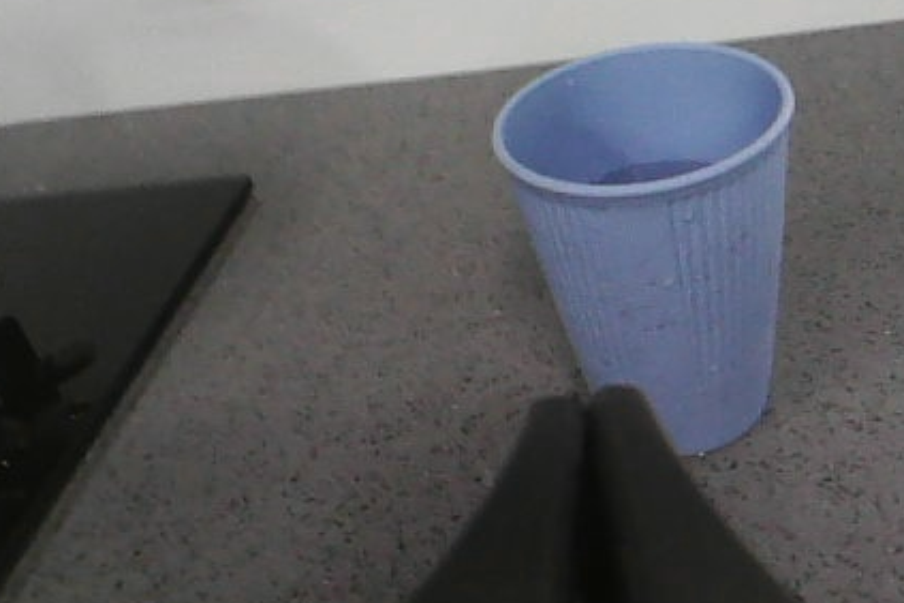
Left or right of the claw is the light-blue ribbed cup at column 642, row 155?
right
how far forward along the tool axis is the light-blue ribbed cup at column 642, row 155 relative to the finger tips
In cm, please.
21.3
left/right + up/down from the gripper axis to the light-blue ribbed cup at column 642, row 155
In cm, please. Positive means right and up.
[1.7, -3.6]
